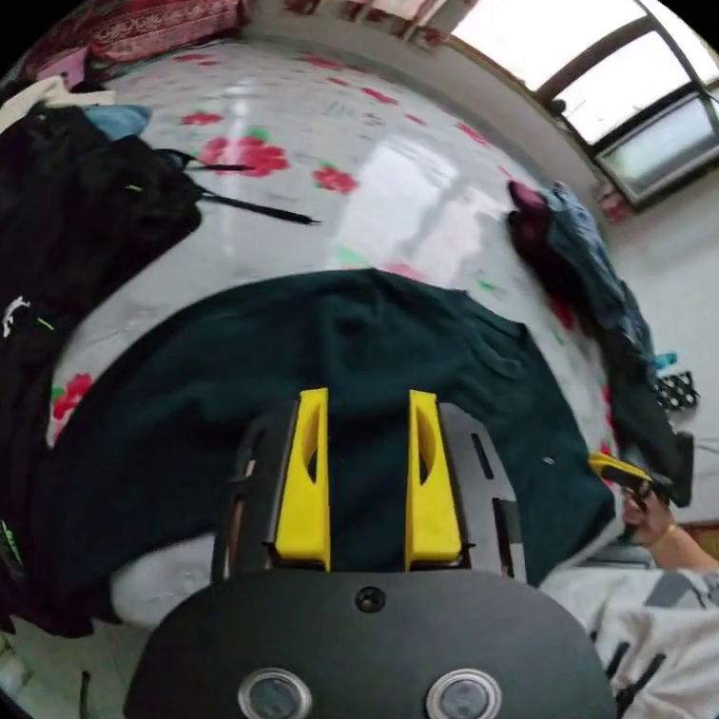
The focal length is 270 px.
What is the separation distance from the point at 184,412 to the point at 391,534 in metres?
0.22

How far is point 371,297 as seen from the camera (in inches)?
12.23

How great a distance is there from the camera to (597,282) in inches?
20.30

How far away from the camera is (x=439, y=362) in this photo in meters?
0.31

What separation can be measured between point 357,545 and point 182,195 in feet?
1.38

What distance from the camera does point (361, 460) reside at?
0.780 ft

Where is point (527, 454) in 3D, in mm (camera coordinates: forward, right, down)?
(326, 246, 133)

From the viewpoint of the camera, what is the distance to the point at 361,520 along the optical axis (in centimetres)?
21.6

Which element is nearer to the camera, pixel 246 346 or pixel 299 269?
pixel 246 346

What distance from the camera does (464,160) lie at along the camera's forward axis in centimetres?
73.5

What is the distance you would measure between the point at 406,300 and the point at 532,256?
489 mm

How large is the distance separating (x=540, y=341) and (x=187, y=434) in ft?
1.94

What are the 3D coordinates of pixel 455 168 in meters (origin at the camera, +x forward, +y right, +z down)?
(0.651, 0.267, -0.569)

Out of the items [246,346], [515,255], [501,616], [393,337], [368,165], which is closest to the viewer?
[501,616]

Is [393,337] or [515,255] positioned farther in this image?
[515,255]

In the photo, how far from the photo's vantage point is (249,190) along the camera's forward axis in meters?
0.33

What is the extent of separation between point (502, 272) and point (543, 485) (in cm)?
41.8

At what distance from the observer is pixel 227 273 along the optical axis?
0.27 m

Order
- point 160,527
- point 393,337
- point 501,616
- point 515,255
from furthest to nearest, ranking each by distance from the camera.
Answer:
point 515,255, point 393,337, point 160,527, point 501,616

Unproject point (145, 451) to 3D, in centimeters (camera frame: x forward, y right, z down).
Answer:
(17.6, -18.3, 7.1)

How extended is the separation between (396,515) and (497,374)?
0.24 metres

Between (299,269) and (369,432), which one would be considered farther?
(299,269)

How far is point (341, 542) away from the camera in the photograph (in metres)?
0.20
